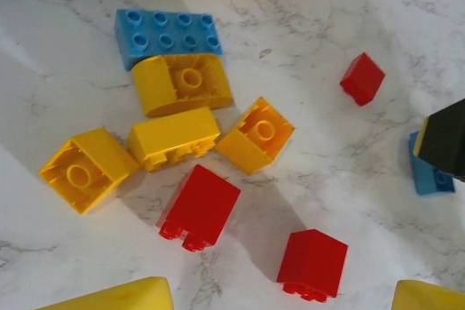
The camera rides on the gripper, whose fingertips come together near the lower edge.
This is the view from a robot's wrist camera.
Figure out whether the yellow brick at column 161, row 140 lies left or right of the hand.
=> I'd say left.
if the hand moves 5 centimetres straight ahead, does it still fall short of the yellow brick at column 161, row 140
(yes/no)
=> Yes.
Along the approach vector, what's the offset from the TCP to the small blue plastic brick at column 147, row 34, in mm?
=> About 166 millimetres along the axis.
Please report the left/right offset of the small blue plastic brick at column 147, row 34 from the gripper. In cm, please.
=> Probably 8.7 centimetres to the left.
